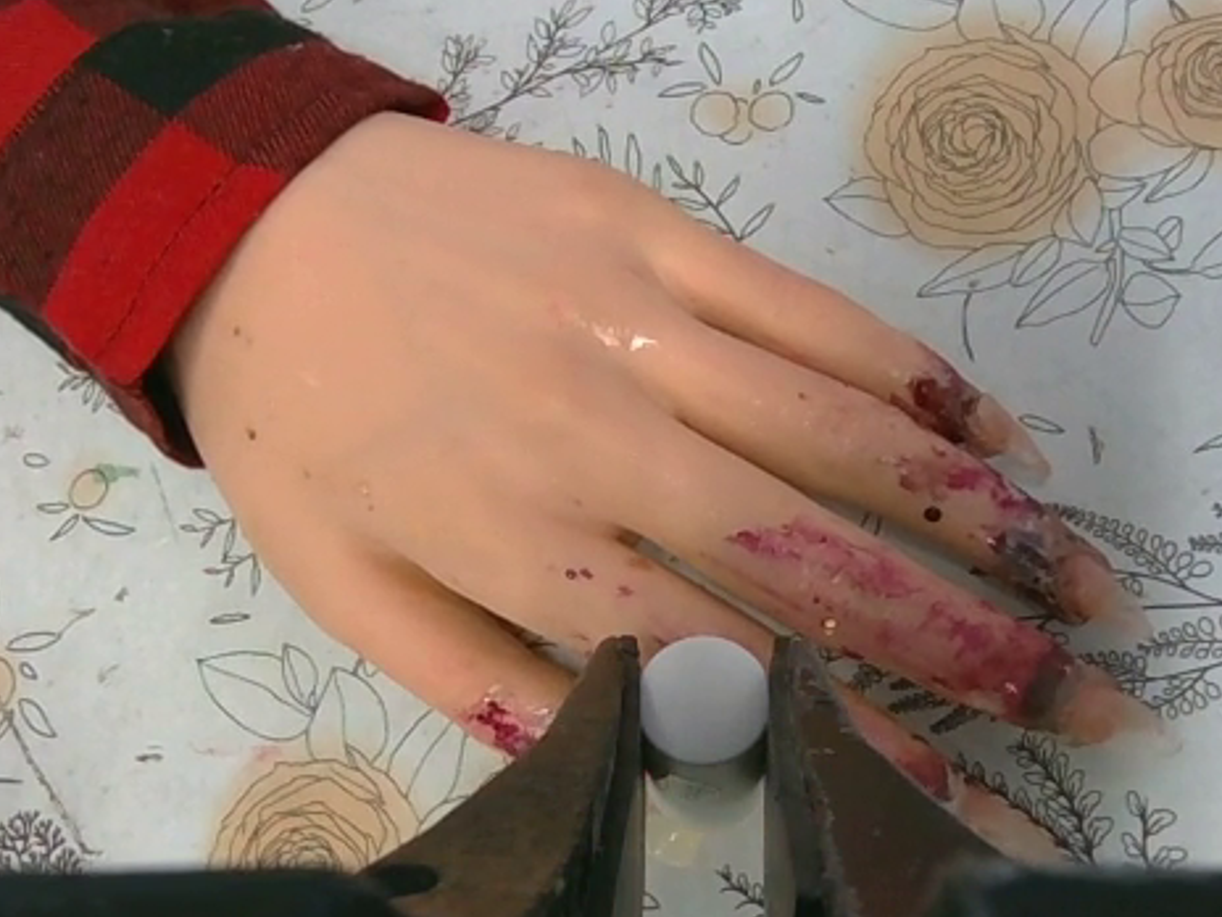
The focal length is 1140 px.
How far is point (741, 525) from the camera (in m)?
0.16
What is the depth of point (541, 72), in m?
0.22
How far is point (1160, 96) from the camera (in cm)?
19.5
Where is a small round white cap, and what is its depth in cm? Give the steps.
Pixel: (704, 681)
Endpoints: (704, 636), (704, 765)
Apparent size = 765 - 636 = 129 px
Physical size: about 1.5 cm
Distance from the camera = focal length * physical size / apparent size = 1140 * 1.5 / 129 = 13.3 cm
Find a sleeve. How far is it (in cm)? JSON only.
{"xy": [6, 40], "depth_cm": 18.1}
